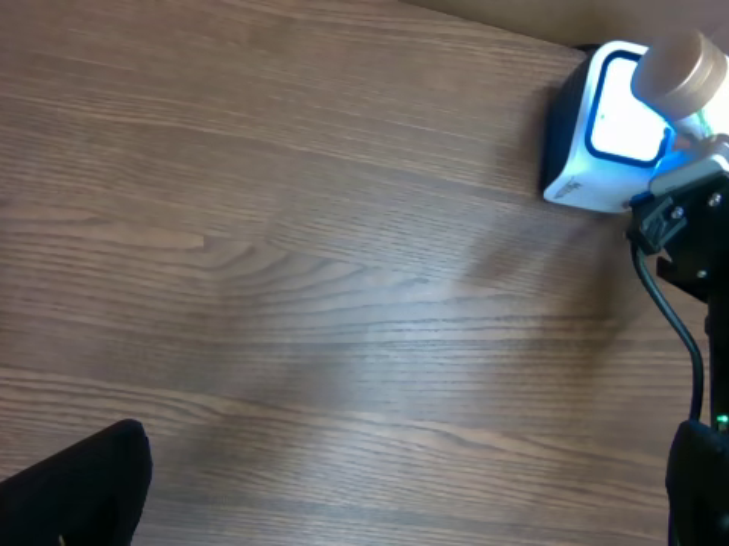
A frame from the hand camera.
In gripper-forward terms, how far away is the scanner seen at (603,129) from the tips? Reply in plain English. Moving straight along its axis, the tool tip reaches the level of the scanner seen at (603,129) after 0.338 m.
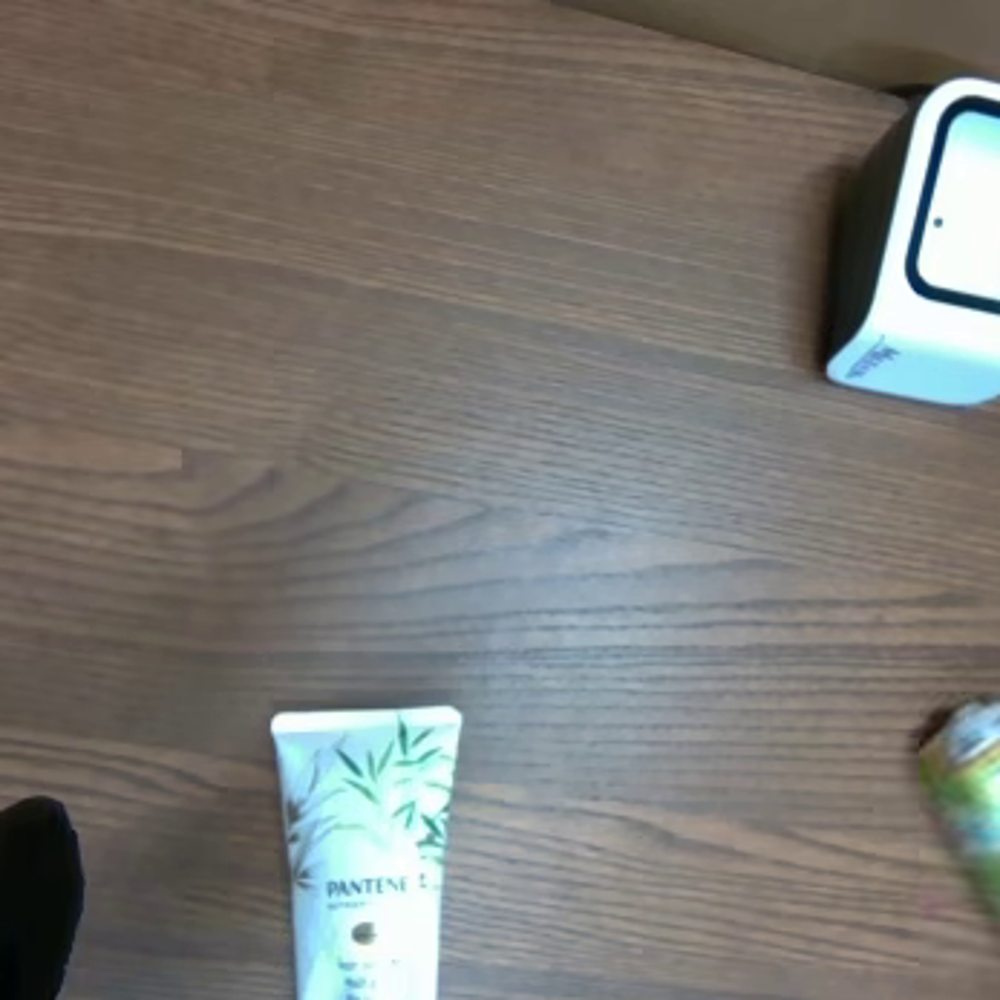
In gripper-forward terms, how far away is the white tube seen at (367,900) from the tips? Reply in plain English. Moving straight along its axis, the tool tip reaches the level of the white tube seen at (367,900) after 0.191 m.
